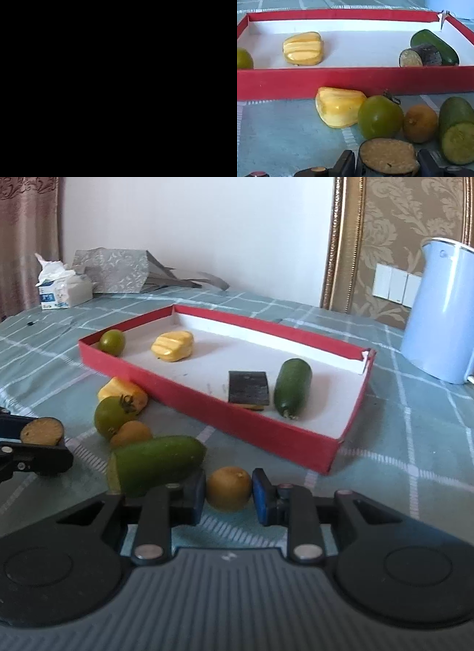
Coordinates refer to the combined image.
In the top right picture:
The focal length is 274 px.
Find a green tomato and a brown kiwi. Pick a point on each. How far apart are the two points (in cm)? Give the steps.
Green tomato: pixel (237, 59), depth ~ 24.0 cm
Brown kiwi: pixel (420, 124), depth ~ 20.1 cm
Gap across the image ~ 18.0 cm
Depth gap = 24.0 - 20.1 = 3.9 cm
Total distance = sqrt(gap across the image**2 + depth gap**2) = sqrt(18.0**2 + 3.9**2) = 18.4 cm
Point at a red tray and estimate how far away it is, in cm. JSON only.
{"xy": [352, 82], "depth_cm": 24.6}
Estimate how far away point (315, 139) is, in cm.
20.3
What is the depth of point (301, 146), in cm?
19.5
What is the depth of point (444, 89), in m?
0.278
